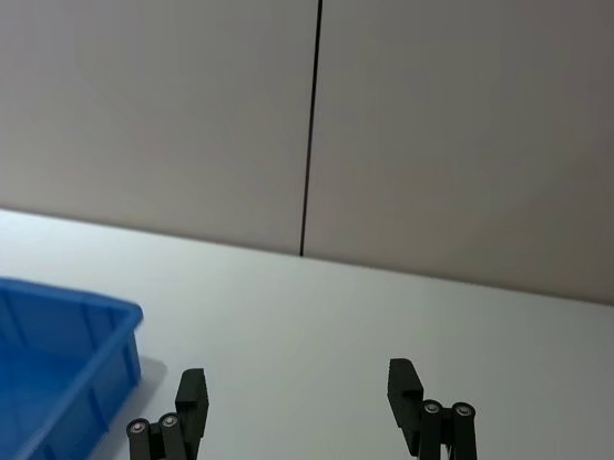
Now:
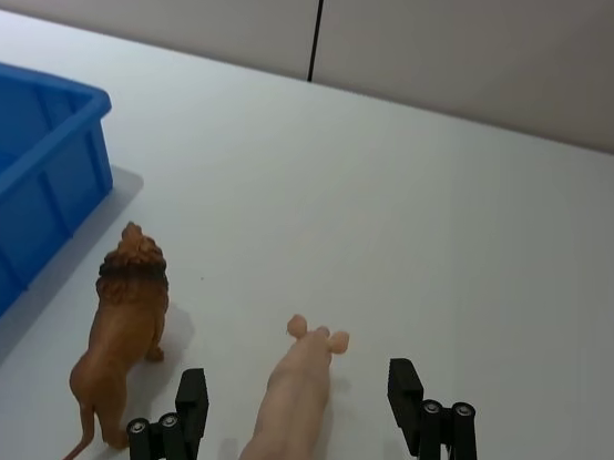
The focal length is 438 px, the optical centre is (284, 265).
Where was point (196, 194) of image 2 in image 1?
[213, 377]
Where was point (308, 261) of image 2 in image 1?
[314, 436]
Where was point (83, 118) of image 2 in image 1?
[122, 334]
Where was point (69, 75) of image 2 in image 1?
[99, 270]
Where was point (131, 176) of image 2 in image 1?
[155, 364]
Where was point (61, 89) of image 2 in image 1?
[103, 306]
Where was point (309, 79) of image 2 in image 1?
[301, 253]
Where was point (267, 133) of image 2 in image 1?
[270, 311]
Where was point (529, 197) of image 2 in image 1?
[503, 352]
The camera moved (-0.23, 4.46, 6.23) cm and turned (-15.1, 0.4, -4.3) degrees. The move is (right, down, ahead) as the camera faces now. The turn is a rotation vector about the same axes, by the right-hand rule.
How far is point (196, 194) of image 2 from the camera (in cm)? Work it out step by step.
Match in image 1: (213, 377)
Lens distortion: small
Corrected for the turn = (213, 377) rotated by (15.1, -0.4, 4.3) degrees = (208, 254)
Parallax in y = 254 - 194 = 60 px
Pixels from centre = 254 - 265 = -11 px
Depth = (focal length · move down - pixels from centre · move ahead) / parallax = (438 · 4.46 - (-11) · 6.23) / 60 = (1953.48 - (-68.53)) / 60 = 2022.01 / 60 = 33.7 cm
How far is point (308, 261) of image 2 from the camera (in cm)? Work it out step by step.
Match in image 1: (314, 436)
Lens distortion: small
Corrected for the turn = (314, 436) rotated by (15.1, -0.4, 4.3) degrees = (301, 314)
Parallax in y = 314 - 261 = 53 px
Pixels from centre = 314 - 265 = 49 px
Depth = (focal length · move down - pixels from centre · move ahead) / parallax = (438 · 4.46 - 49 · 6.23) / 53 = (1953.48 - 305.27) / 53 = 1648.21 / 53 = 31.1 cm
